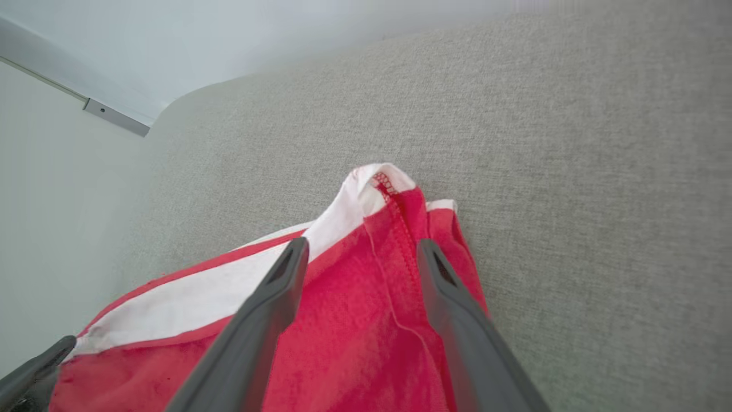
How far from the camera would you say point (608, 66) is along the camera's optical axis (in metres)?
0.152

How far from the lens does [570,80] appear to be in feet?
0.522

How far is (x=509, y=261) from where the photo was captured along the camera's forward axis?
137 mm

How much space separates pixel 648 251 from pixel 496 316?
0.224 ft

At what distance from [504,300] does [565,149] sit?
8.4 cm

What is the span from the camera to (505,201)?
148 millimetres

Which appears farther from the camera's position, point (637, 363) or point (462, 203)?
point (462, 203)

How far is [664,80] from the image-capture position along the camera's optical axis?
135 millimetres

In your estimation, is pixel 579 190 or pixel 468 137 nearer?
pixel 579 190

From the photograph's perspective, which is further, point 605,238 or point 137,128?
point 137,128

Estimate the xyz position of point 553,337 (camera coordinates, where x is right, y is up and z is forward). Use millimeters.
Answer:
(81, -57, 119)

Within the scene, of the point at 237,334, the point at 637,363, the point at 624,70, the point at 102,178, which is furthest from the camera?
the point at 102,178

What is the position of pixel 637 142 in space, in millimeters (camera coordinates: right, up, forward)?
(130, 30, 130)

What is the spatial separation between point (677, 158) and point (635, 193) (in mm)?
25

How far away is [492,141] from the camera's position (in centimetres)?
16.6

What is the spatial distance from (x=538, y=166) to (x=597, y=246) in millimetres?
47

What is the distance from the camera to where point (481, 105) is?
180 millimetres

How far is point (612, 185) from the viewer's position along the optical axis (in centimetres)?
12.8

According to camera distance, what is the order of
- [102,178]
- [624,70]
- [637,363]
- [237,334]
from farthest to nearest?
[102,178], [624,70], [637,363], [237,334]

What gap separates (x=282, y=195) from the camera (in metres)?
0.234

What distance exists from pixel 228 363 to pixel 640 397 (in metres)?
0.145

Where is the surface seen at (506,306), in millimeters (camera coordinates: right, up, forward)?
(66, -48, 131)

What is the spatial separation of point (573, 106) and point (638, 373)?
0.423ft
